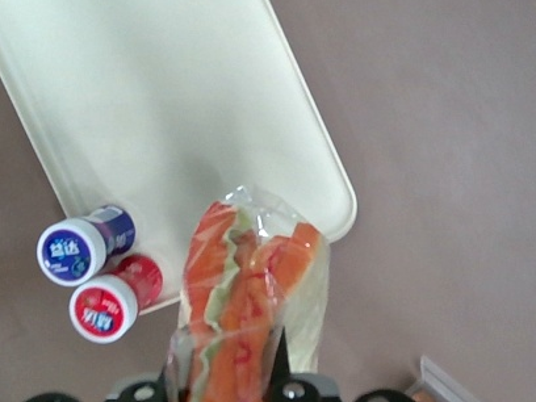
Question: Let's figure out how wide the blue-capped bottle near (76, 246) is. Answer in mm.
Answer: 47mm

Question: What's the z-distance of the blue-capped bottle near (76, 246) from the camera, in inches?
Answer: 16.4in

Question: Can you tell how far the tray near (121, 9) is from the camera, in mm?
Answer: 468mm

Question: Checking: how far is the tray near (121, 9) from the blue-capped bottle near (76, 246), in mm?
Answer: 220mm

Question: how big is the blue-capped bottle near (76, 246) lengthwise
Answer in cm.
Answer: 9.5cm

